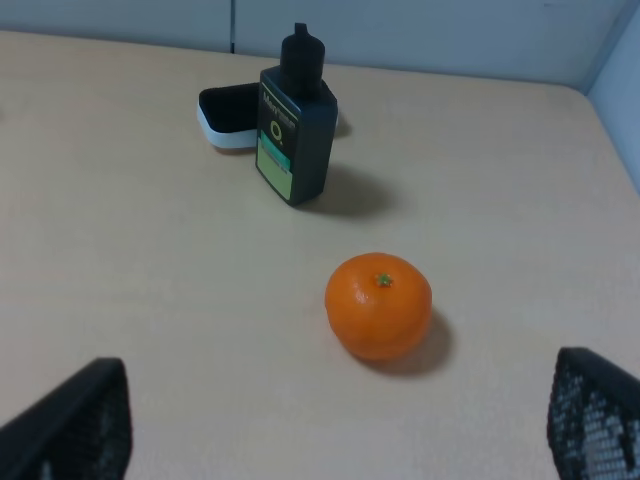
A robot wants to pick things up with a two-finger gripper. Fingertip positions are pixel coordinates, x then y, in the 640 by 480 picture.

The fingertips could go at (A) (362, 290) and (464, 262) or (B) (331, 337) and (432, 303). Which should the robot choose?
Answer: B

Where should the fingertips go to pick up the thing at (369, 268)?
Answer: [[316, 286], [436, 332]]

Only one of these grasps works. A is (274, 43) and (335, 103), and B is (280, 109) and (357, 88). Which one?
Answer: A

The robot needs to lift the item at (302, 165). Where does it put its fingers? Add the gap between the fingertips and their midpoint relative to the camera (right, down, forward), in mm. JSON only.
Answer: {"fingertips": [[280, 44], [338, 99]], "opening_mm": 77, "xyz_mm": [-11, -129, 463]}

